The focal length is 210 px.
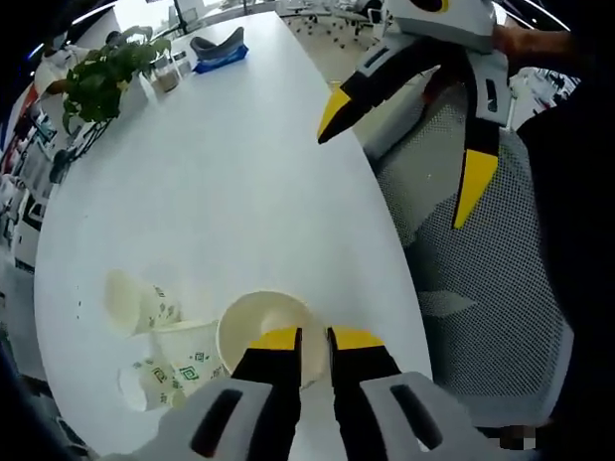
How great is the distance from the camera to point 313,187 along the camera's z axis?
0.905 feet

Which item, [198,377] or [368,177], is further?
[368,177]

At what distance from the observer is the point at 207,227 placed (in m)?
0.259

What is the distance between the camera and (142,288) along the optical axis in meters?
0.162

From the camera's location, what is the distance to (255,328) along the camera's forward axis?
124 millimetres

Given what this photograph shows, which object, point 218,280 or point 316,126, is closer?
point 218,280

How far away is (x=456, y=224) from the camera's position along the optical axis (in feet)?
0.346

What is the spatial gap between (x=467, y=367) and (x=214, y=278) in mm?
335

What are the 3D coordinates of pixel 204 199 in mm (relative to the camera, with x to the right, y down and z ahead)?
(-149, -45, 275)

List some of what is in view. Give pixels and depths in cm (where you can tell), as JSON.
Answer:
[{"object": "white table", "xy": [237, 170], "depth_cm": 29.1}, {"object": "grey mesh chair", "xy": [486, 289]}, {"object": "potted plant", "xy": [103, 76]}]

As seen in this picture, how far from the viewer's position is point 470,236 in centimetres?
18.3

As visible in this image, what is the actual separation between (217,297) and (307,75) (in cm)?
48.3

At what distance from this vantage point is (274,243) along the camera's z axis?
24.9 cm

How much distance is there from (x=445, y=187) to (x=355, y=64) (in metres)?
2.441

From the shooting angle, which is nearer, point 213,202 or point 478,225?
point 478,225

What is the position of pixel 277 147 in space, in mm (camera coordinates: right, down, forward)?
(-46, -128, 304)

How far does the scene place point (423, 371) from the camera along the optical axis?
0.184 metres

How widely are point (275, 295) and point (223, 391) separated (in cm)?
8.3
